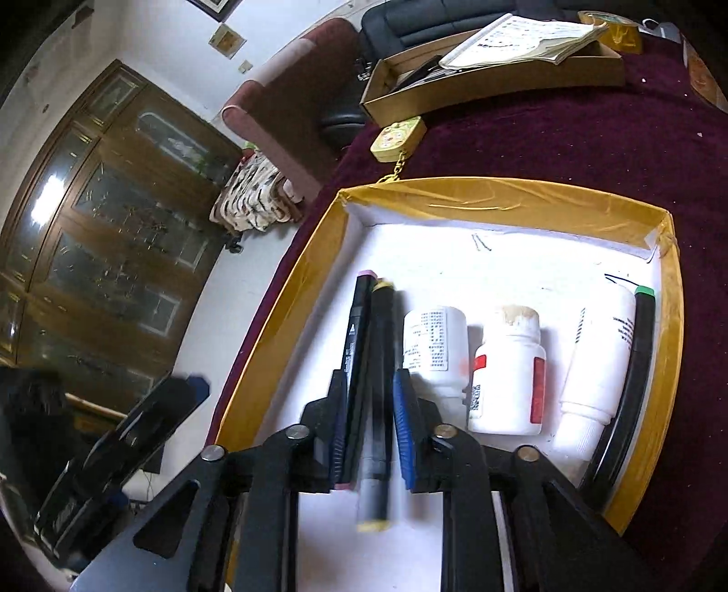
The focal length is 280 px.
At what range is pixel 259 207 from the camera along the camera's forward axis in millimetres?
1567

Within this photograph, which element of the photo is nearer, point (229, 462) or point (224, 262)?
point (229, 462)

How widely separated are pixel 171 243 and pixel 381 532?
9.732ft

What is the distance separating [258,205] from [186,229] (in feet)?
4.559

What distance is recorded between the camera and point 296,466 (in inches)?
2.66

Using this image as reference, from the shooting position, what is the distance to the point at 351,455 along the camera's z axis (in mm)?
143

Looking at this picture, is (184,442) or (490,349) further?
(184,442)

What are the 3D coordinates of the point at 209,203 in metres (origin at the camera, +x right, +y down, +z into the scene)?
(-1.626, -1.090, 2.434)

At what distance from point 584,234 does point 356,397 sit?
160 mm

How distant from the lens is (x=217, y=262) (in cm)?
256.0

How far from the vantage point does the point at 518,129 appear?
0.586 ft

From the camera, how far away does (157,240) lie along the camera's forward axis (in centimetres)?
211.0

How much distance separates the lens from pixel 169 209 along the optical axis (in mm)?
2130

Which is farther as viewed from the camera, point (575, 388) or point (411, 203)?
point (411, 203)

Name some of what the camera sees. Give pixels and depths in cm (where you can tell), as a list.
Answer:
- pink-capped black marker [356, 346]: 16.5 cm
- small yellow case [398, 139]: 23.6 cm
- green-capped marker [635, 364]
- yellow-capped black marker [380, 392]: 14.4 cm

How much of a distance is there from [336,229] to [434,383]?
0.462 ft

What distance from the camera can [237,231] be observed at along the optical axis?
2219 millimetres

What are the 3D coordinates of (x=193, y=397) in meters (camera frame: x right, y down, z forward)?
(-0.073, 0.038, 0.097)
